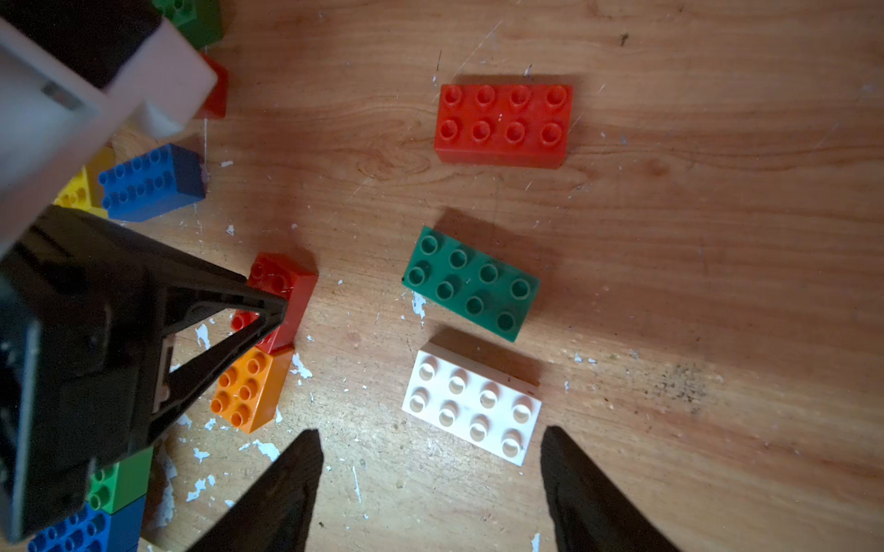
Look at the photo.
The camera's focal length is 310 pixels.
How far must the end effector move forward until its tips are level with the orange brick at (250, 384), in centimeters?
7.6 centimeters from the fingertips.
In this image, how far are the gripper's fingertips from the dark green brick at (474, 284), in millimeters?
Around 76 millimeters to the dark green brick at (474, 284).
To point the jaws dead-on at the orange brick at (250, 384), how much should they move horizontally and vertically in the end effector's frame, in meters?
Aligning the claw with the orange brick at (250, 384) in gripper coordinates takes 0.113 meters left and 0.055 meters down.
